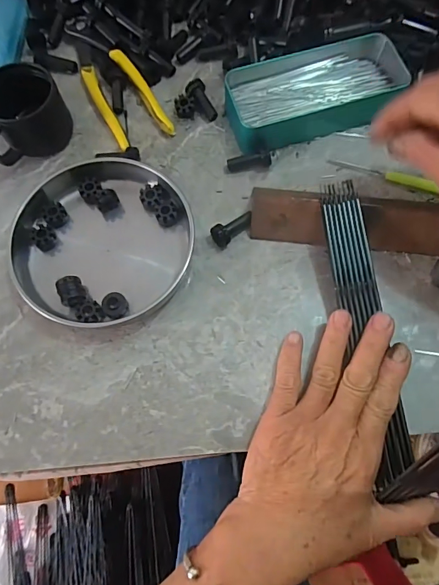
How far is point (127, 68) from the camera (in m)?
0.373
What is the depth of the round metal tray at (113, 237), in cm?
33.3
